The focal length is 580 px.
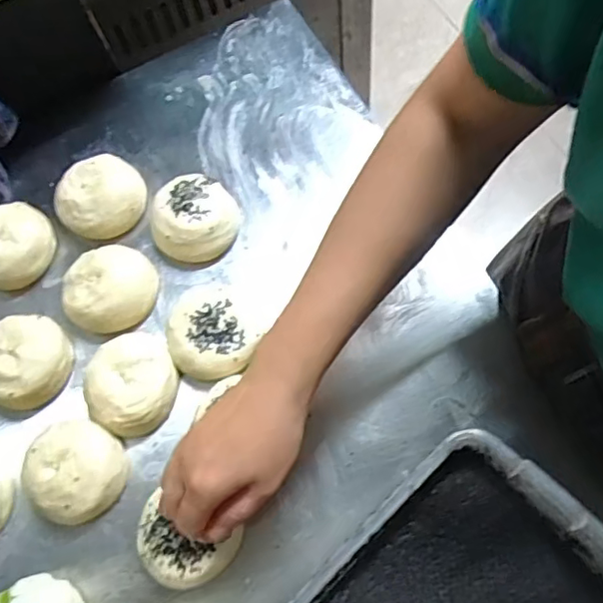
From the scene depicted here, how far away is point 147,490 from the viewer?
487 millimetres

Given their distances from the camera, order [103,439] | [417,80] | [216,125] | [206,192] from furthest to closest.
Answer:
1. [417,80]
2. [216,125]
3. [206,192]
4. [103,439]

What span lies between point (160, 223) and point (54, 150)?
0.177 meters

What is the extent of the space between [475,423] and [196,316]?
0.245 m

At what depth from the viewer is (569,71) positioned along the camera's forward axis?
29.2 cm

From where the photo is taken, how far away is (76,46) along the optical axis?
572 millimetres

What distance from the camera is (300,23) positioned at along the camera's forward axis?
626 millimetres

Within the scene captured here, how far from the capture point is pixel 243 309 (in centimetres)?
49.9

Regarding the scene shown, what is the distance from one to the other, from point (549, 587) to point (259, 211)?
39.0cm

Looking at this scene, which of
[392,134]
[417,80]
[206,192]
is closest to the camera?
[392,134]

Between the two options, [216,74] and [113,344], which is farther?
[216,74]

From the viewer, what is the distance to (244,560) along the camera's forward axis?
461 mm

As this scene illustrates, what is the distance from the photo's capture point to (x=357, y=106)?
60.7 cm

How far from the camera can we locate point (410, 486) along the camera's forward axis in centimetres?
29.8

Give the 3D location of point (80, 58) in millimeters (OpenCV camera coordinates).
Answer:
(-225, -248, 586)

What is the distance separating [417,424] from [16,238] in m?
0.396

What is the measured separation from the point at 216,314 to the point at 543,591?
303 millimetres

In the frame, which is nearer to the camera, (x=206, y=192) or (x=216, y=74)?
(x=206, y=192)

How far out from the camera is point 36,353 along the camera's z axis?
493 mm

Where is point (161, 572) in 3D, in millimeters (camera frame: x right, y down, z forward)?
(-102, 197, 428)

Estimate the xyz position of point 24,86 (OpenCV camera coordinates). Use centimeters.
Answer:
(-28.0, -21.7, 58.1)

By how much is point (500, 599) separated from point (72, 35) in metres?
0.586
